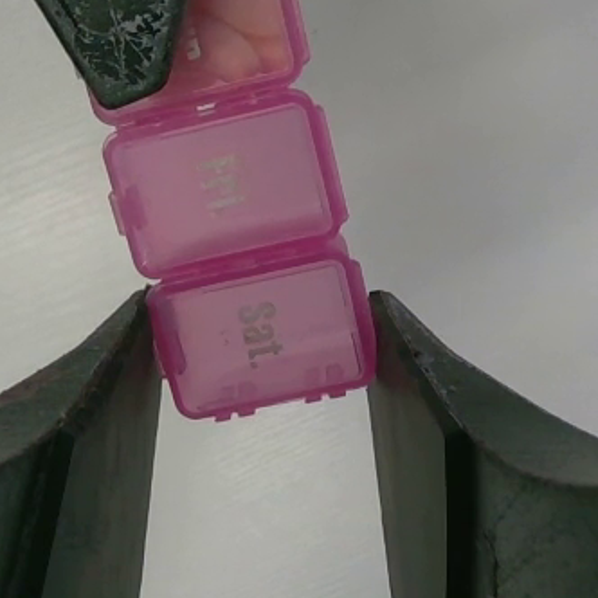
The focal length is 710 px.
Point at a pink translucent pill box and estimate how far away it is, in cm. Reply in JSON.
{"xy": [226, 200], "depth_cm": 12.4}
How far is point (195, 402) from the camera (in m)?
0.130
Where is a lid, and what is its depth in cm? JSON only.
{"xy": [249, 341], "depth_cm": 12.8}
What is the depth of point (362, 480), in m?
0.318
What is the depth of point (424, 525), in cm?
9.0
